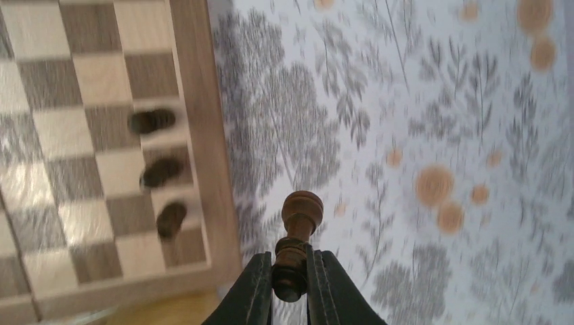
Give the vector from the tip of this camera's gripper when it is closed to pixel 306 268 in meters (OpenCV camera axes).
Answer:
(0.003, -0.006, -0.017)

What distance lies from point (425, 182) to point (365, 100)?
0.322 feet

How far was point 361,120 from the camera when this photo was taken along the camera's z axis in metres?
0.248

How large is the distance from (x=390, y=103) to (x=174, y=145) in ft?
0.584

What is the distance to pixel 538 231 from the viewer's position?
1.011 ft

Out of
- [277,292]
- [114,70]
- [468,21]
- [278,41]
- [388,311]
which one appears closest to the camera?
[277,292]

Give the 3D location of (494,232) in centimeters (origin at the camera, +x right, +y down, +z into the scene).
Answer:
(21.3, 7.0, 29.7)

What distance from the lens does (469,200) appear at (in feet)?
0.932

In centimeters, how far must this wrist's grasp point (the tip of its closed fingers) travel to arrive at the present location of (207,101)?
14.1

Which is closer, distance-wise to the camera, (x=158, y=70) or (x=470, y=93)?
(x=158, y=70)

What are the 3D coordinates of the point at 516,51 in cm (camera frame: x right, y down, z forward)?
(21.0, -10.4, 26.4)

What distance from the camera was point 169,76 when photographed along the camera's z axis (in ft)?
0.627

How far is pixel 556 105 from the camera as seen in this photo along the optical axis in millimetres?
283

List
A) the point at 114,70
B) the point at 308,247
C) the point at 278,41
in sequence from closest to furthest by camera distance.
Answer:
the point at 308,247
the point at 114,70
the point at 278,41

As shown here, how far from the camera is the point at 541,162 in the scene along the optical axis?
29.2 centimetres

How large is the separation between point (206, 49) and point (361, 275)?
23.6 centimetres

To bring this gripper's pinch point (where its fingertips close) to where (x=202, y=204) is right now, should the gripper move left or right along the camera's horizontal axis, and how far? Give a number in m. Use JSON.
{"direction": "left", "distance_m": 0.065}

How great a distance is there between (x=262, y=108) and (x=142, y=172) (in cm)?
10.0

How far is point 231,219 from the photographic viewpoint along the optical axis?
21.7cm

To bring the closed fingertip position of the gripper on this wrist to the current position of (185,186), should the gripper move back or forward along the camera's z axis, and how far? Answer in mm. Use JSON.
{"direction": "forward", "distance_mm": 111}

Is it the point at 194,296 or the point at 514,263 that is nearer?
the point at 194,296

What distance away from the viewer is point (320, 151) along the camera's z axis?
0.246m

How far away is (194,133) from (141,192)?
0.181 ft

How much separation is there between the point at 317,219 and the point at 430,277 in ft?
0.766

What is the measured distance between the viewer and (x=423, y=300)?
0.975ft

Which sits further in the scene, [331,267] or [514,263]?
[514,263]

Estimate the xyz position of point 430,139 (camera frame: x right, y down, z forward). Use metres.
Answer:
(0.129, -0.024, 0.264)
